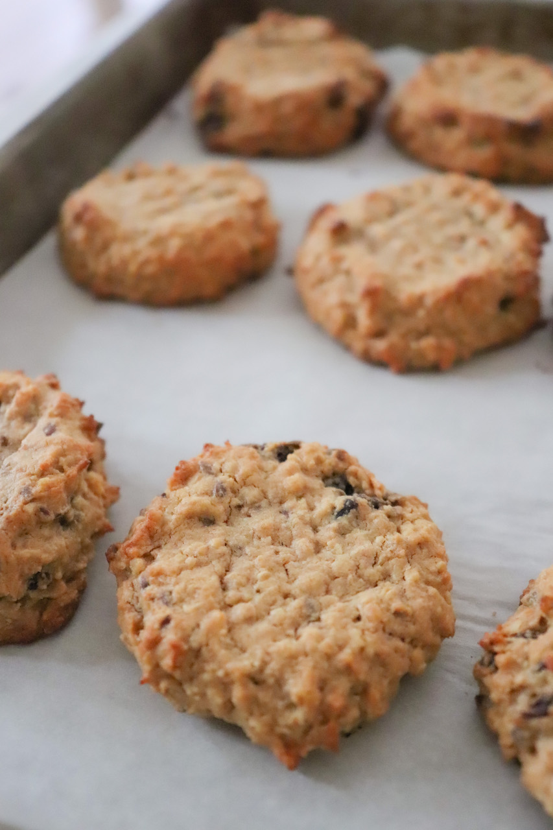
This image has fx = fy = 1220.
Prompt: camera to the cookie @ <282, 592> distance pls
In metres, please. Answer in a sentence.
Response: Seen from the camera, the cookie @ <282, 592> lies at a depth of 0.26 metres.

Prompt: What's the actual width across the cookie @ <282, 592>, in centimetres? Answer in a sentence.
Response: The cookie @ <282, 592> has a width of 7 centimetres.

